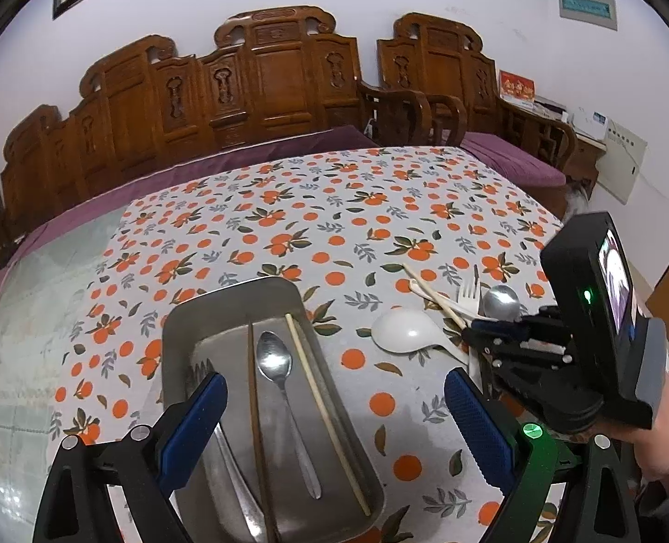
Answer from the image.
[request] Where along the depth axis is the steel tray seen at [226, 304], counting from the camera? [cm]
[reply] 24.4cm
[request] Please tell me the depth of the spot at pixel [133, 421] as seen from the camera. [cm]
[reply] 18.8cm
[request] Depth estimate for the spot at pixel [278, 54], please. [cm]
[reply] 94.7cm
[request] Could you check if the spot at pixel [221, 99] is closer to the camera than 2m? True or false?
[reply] true
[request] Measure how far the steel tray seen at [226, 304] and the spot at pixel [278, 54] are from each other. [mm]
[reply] 1210mm
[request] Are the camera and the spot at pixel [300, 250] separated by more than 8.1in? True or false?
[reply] true
